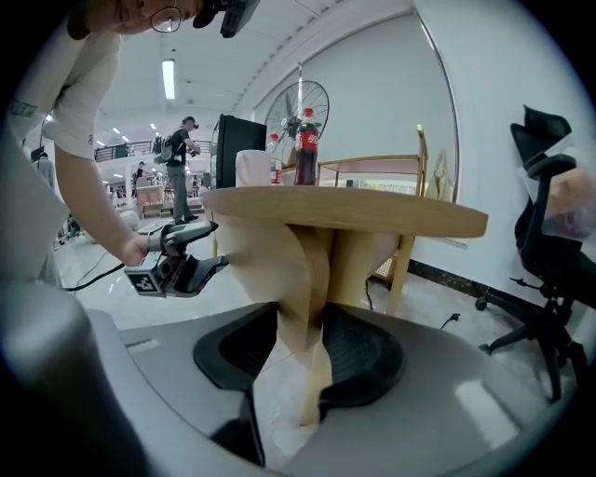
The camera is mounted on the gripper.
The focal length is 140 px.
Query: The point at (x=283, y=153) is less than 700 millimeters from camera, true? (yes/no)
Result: no
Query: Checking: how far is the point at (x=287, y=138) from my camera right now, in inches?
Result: roughly 42.4 inches
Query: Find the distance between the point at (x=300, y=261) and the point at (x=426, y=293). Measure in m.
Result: roughly 0.876 meters
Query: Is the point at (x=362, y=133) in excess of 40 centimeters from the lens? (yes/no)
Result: yes
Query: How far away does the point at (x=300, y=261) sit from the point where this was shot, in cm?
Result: roughly 8.2 centimeters
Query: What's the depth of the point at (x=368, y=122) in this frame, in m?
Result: roughly 0.978 meters
